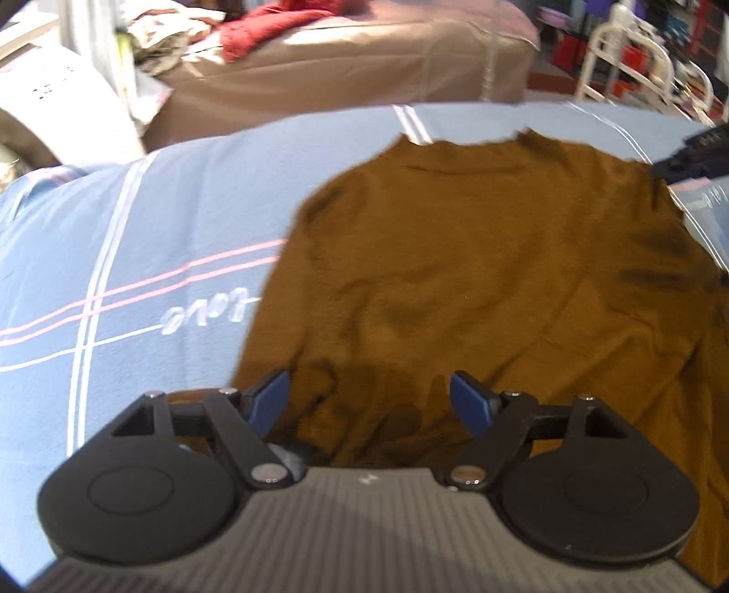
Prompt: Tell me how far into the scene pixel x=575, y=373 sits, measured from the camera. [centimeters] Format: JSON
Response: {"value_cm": 17}

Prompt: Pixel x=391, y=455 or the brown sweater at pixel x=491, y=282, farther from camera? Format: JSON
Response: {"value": "brown sweater at pixel x=491, y=282"}

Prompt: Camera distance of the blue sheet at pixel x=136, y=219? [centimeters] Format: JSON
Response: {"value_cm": 25}

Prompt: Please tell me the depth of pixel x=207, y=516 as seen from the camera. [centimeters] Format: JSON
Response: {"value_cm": 4}

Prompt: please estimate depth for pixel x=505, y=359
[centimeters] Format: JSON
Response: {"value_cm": 18}

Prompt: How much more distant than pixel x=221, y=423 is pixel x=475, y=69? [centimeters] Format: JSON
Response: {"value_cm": 76}

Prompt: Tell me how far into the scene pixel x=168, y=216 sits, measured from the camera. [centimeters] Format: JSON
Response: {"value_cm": 25}

